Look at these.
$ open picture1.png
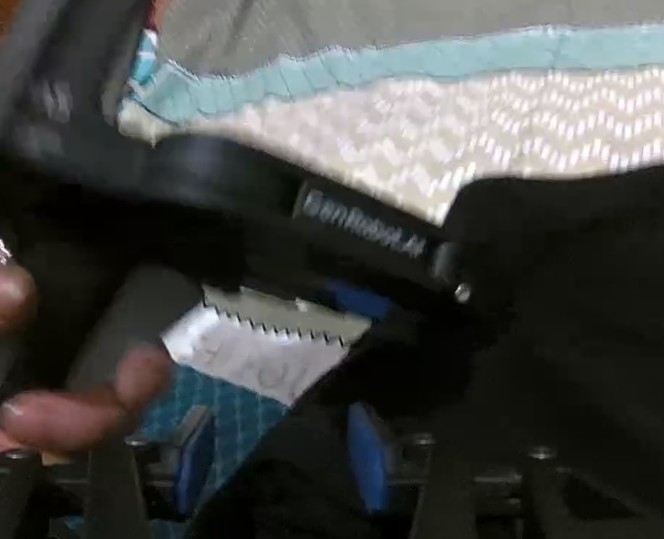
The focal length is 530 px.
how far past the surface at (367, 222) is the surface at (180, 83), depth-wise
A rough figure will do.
Roughly 0.62 metres.
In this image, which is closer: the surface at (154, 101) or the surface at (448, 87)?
The surface at (448, 87), I think.
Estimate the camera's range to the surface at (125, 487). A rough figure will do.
About 0.07 metres.
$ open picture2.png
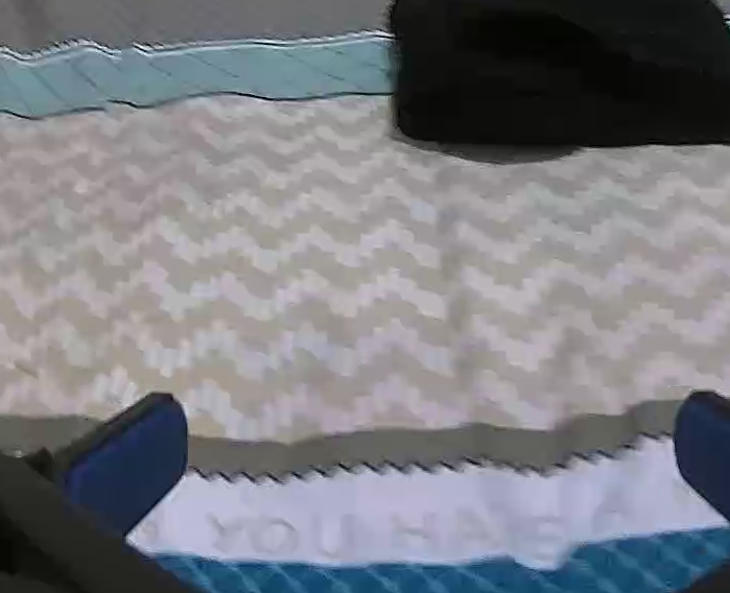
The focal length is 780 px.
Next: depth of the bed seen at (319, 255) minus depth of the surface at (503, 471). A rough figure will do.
It's 0.10 metres deeper.
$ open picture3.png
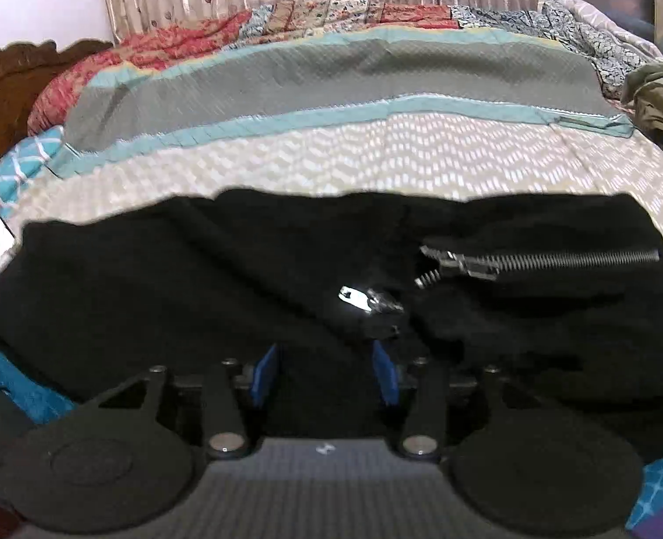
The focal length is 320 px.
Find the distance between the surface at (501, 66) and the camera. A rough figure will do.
Looks like 0.48 metres.
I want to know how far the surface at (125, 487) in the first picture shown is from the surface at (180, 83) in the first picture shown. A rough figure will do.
It's about 0.75 metres.
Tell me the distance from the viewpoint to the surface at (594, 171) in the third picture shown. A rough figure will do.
0.21 metres, roughly.
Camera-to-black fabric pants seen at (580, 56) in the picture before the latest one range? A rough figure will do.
I'd estimate 0.41 metres.
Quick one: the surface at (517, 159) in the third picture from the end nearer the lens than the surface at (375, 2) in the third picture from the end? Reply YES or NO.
YES
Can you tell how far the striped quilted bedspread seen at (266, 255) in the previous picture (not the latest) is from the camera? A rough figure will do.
0.38 metres or so.
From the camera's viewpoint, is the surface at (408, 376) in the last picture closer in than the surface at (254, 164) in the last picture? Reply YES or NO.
YES
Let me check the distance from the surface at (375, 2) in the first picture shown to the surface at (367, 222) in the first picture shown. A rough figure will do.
About 0.59 metres, straight-line.
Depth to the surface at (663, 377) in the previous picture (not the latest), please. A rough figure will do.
0.30 metres, roughly.
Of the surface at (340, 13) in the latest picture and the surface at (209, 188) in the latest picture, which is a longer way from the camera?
The surface at (340, 13) in the latest picture, I'd say.
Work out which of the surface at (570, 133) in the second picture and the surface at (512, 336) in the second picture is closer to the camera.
That's the surface at (512, 336) in the second picture.
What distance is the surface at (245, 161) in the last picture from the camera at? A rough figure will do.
It's about 0.33 metres away.
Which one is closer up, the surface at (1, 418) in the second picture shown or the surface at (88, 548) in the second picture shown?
I'd say the surface at (88, 548) in the second picture shown.
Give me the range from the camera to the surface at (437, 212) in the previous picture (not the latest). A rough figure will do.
Roughly 0.40 metres from the viewpoint.
